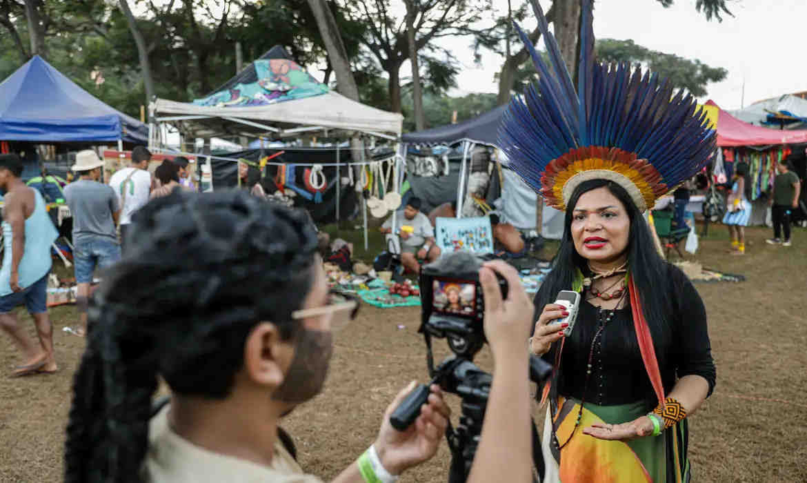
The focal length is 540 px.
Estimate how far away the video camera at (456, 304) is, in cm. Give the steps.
Edge pixels: (461, 251), (461, 357)
Actual span ~ 21.6 cm
Span in pixels = 357 - 251 = 106 px
Distance from the camera = focal length * actual span / span in pixels = 540 * 21.6 / 106 = 110.0 cm
